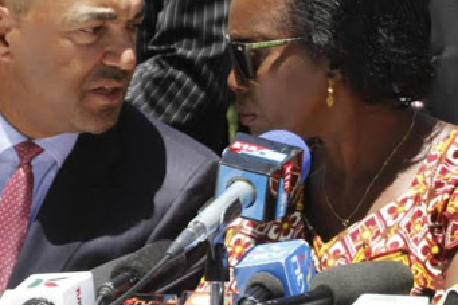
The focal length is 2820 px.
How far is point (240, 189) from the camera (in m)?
5.67
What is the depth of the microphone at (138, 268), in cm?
609.0
